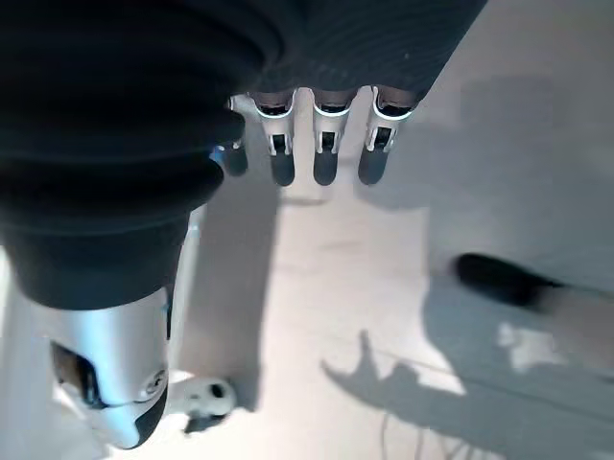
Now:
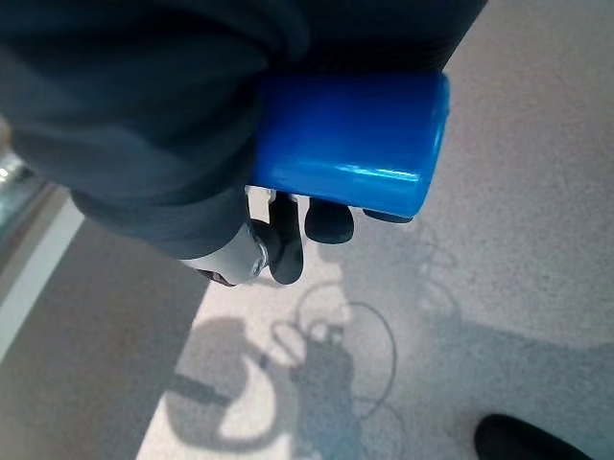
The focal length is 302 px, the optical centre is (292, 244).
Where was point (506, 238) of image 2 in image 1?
[470, 129]
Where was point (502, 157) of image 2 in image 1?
[470, 59]
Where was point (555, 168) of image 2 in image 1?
[516, 57]
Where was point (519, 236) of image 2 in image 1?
[481, 124]
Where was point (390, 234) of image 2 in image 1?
hidden
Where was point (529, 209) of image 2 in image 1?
[490, 100]
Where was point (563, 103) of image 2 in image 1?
out of view
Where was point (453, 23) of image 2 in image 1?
on the gripper
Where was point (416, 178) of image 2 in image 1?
moved
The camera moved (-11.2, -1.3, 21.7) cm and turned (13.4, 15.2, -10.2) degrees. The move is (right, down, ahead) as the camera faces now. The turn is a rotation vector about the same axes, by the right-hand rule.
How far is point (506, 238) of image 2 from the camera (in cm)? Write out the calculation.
Match in image 1: (470, 129)
Lens distortion: small
Without the rotation = (470, 129) rotated by (-13.4, -15.2, 10.2) degrees = (378, 234)
Parallax in x = 378 − 506 = -128 px
Pixels from centre = 378 − 292 = 86 px
Depth = (focal length × move right − pixels from centre × move ahead) ÷ parallax = (302 × (-11.2) − 86 × 21.7) ÷ (-128) = (-3382.4 − 1866.2) ÷ (-128) = -5248.6 ÷ (-128) = 41.0 cm
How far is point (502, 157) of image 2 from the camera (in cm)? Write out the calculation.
Match in image 1: (470, 59)
Lens distortion: small
Without the rotation = (470, 59) rotated by (-13.4, -15.2, 10.2) degrees = (382, 180)
Parallax in x = 382 − 502 = -120 px
Pixels from centre = 382 − 292 = 90 px
Depth = (focal length × move right − pixels from centre × move ahead) ÷ parallax = (302 × (-11.2) − 90 × 21.7) ÷ (-120) = (-3382.4 − 1953) ÷ (-120) = -5335.4 ÷ (-120) = 44.5 cm
